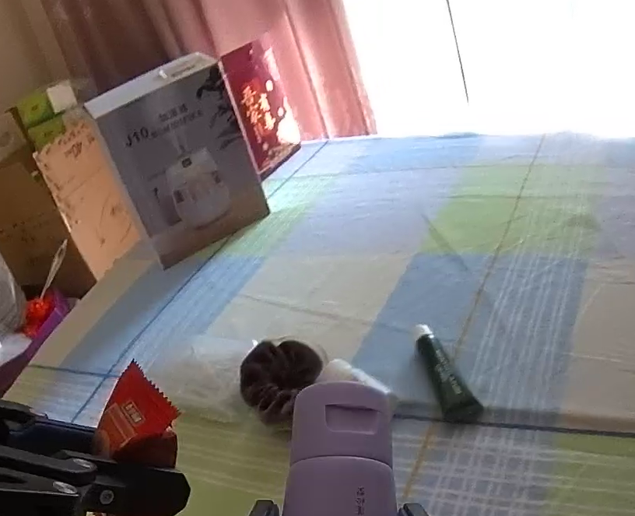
Input: Is the surface at (589, 95) in excess of 330 centimetres from the lens?
Output: no
Input: hey which is further back, the surface at (146, 172) or the surface at (25, 22)
Output: the surface at (25, 22)
Input: Need depth of the surface at (118, 134) from the camera. A rough figure will do. Write numbers in words.
Output: fifty-two centimetres
